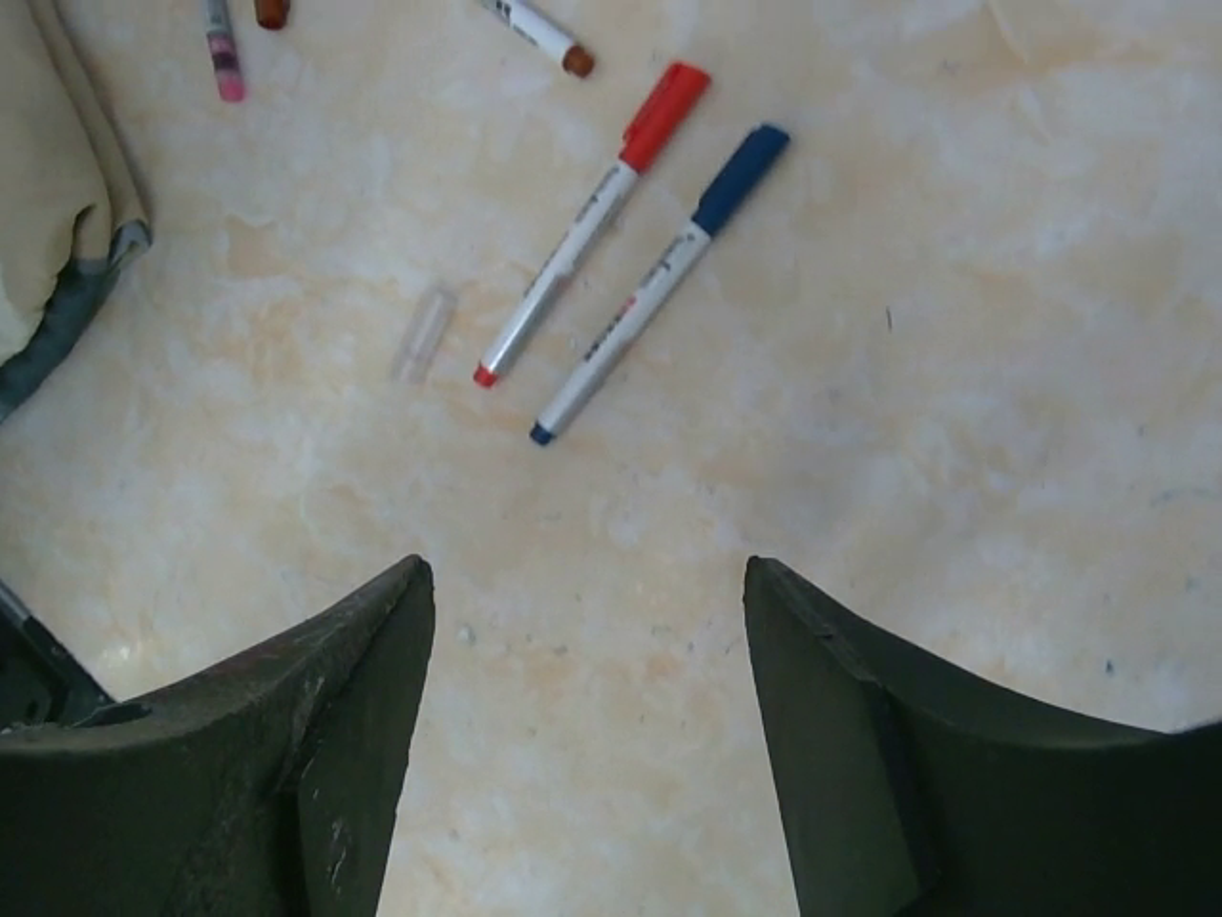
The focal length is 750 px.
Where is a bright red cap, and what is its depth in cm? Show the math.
Position in the image: (680, 86)
Endpoints: (629, 164), (694, 67)
Apparent size = √((694 - 629)² + (164 - 67)²) = 117 px
Real size ≈ 3.9 cm
Distance from the camera = focal length × real size / apparent size = 750 × 3.9 / 117 = 25.0 cm
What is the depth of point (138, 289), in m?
0.365
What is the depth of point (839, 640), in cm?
9.7
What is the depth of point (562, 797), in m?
0.306
